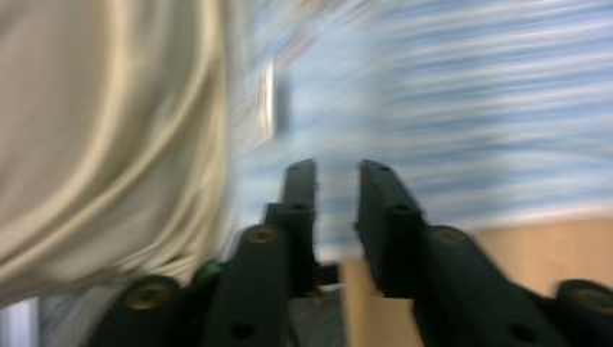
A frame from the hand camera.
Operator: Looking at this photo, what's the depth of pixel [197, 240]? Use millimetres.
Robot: 212 millimetres
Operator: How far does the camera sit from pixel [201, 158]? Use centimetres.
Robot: 20.9 centimetres
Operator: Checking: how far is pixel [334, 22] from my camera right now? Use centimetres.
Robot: 20.1 centimetres
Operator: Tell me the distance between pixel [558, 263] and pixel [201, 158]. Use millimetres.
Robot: 230 millimetres
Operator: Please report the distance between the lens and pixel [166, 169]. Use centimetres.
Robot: 20.1 centimetres
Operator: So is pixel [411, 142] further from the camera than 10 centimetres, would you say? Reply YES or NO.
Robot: YES
